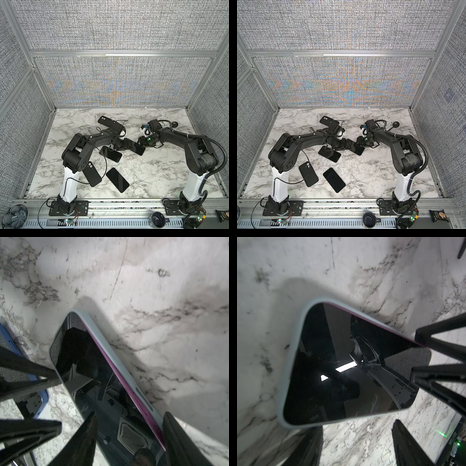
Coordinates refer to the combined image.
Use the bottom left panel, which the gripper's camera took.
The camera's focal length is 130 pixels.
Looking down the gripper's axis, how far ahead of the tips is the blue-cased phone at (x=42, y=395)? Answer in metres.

0.06 metres

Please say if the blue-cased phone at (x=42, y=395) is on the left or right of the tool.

left

